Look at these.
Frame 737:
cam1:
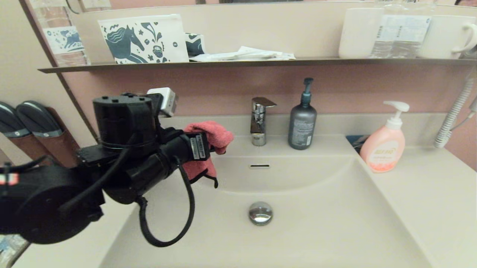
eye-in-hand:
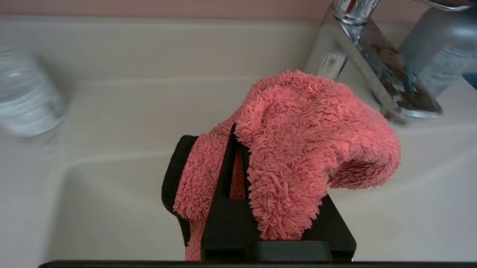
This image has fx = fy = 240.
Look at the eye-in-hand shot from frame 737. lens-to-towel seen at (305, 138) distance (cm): 8
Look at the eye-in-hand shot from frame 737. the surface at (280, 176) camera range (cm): 7
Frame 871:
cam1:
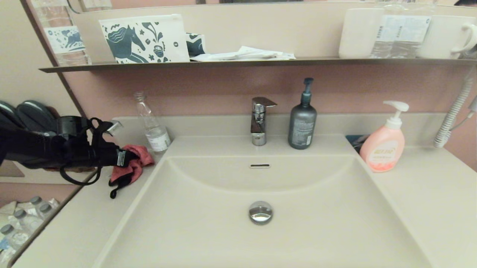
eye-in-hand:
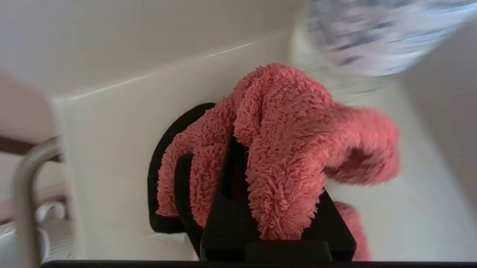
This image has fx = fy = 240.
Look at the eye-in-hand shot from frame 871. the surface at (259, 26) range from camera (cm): 17
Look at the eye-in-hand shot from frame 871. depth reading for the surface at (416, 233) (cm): 15
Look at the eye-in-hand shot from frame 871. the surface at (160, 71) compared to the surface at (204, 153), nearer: surface at (204, 153)
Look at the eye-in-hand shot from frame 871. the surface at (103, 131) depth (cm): 17
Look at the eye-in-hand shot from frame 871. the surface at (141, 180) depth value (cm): 16
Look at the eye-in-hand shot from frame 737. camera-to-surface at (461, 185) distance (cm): 36
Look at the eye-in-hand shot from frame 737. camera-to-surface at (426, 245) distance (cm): 32
